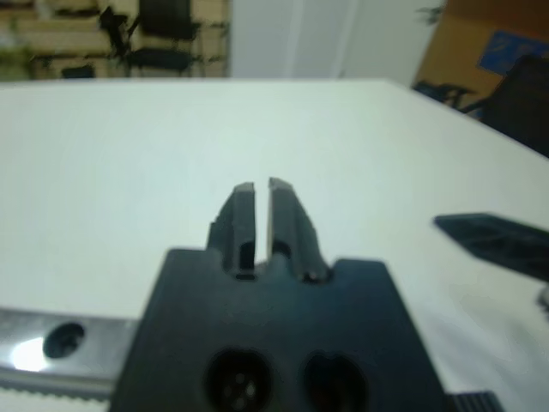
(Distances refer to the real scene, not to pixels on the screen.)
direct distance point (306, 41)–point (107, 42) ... 6 feet
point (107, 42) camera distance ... 7 feet
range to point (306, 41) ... 8 feet
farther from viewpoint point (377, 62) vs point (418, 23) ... point (377, 62)
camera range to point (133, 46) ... 7 feet
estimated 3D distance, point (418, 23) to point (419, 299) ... 8 feet
